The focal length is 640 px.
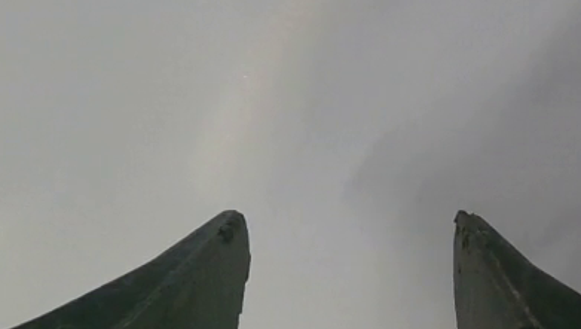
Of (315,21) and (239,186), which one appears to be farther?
(239,186)

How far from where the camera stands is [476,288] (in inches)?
3.92

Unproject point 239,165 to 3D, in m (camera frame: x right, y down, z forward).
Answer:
(-0.015, 0.000, 0.206)

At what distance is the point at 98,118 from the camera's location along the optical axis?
0.726 feet

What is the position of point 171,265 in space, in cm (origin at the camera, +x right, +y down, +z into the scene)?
(-2.0, 1.7, 11.2)

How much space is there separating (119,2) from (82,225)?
0.080 meters

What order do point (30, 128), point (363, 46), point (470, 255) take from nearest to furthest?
point (470, 255)
point (363, 46)
point (30, 128)

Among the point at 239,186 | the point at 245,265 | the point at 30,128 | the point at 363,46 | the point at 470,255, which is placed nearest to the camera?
the point at 470,255

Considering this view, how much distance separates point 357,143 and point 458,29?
0.147 ft

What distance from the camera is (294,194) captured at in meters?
0.202

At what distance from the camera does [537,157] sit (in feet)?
0.568

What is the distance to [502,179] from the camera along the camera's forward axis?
178 mm

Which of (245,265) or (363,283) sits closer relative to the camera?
(245,265)

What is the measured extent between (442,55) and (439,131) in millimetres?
22

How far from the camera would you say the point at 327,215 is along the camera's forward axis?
20.0 cm

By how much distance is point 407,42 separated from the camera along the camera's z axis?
17.7cm

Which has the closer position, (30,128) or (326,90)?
(326,90)

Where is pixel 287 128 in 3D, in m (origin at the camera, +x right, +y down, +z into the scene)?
(0.000, -0.011, 0.197)

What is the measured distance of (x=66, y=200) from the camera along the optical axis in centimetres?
23.4

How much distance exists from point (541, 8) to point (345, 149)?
6.9cm

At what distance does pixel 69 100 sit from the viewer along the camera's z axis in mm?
223

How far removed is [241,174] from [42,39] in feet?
0.265

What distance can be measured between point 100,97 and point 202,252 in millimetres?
118
